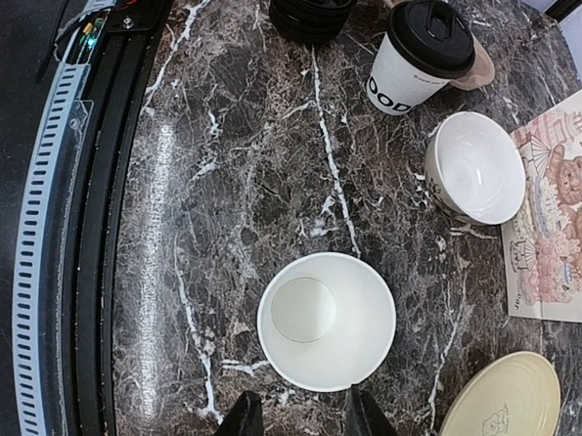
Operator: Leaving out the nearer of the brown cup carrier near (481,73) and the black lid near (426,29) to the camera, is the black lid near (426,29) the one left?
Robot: No.
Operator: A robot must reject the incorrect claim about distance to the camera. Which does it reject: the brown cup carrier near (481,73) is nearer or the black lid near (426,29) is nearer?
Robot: The brown cup carrier is nearer.
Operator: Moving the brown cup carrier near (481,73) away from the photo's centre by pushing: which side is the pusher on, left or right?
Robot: Left.
